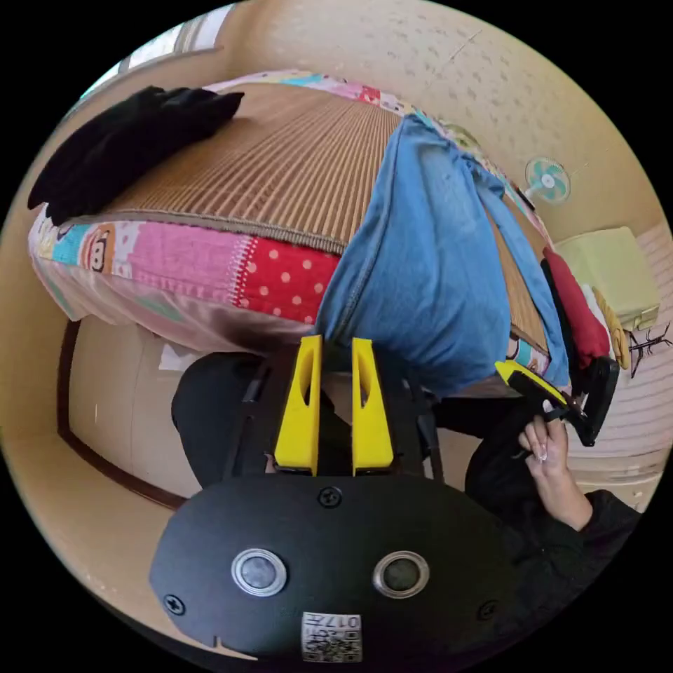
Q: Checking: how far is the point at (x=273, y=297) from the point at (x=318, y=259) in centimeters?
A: 4.4
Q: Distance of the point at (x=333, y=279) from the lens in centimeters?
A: 13.4
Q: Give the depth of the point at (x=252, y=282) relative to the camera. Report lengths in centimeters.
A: 13.4
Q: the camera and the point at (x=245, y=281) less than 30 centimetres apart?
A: Yes
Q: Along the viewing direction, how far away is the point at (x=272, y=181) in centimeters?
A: 15.0
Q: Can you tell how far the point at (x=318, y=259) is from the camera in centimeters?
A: 14.0
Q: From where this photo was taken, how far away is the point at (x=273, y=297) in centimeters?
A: 14.0
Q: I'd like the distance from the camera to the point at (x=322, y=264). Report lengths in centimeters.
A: 14.1
